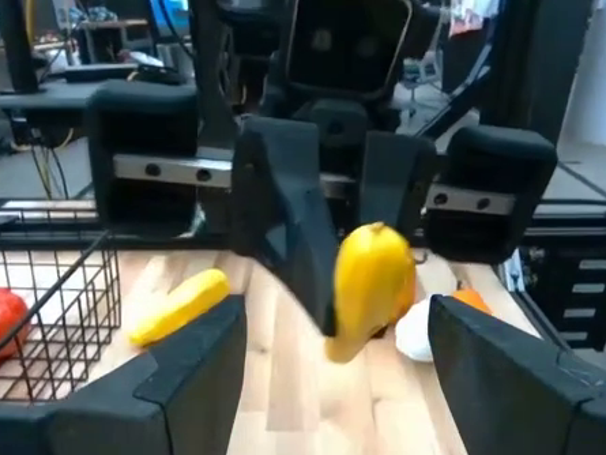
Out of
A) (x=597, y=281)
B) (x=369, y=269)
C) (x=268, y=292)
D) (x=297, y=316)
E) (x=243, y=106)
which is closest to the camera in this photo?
(x=369, y=269)

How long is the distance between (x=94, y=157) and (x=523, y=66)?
1.589 ft

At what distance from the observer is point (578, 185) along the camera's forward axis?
2932mm

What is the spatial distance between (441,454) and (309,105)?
11.09 inches

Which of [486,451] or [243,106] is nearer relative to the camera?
[486,451]

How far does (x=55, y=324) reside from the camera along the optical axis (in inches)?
18.15

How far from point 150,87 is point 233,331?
0.12 m

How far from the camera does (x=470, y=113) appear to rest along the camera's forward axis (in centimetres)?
56.6

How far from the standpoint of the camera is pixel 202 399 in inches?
2.84

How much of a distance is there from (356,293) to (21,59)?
1.04m

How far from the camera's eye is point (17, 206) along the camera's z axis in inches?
27.25

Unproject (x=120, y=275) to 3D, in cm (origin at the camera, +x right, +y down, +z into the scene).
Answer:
(-23.2, 6.2, 55.6)

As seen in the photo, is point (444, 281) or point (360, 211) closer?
point (360, 211)

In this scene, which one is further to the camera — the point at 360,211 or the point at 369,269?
the point at 360,211

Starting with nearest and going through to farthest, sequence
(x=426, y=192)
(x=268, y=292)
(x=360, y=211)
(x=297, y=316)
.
(x=360, y=211) → (x=426, y=192) → (x=297, y=316) → (x=268, y=292)

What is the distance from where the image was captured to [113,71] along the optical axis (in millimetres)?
1034

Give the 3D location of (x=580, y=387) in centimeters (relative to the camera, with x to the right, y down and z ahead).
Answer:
(4.0, 2.3, 6.2)

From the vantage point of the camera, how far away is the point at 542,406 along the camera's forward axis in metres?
0.06

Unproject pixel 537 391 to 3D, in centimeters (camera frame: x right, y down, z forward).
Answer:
(3.5, 2.5, 6.5)

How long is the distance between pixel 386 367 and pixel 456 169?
0.27 m

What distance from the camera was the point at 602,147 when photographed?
365.7 centimetres

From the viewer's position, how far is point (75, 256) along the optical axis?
1.943 feet

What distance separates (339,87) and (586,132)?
4.28 meters
